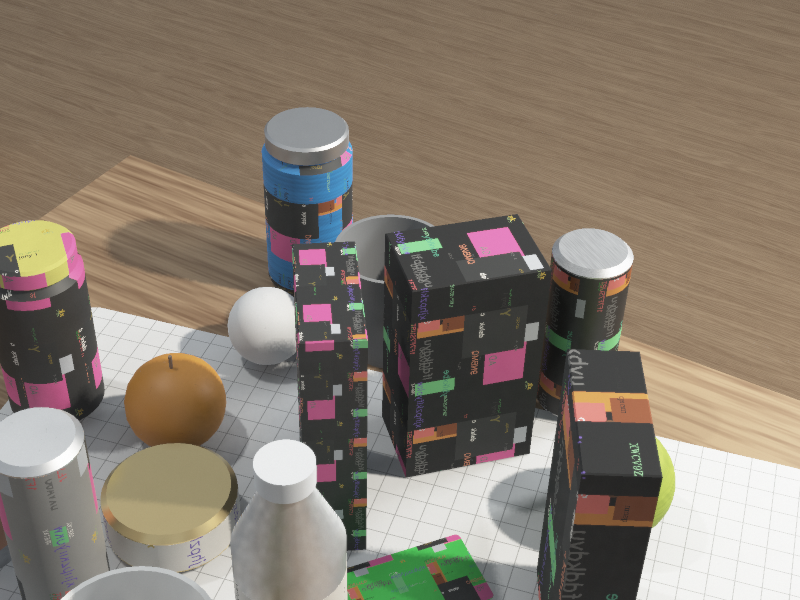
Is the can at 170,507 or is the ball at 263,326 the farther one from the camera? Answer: the ball
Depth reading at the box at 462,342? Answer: 0.784 m
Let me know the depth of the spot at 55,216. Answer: 1.073 m
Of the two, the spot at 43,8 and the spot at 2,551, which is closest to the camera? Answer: the spot at 2,551
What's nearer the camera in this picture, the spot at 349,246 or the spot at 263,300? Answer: the spot at 349,246
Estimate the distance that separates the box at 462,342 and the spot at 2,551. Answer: 0.310 m
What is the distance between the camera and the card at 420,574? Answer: 0.783 m
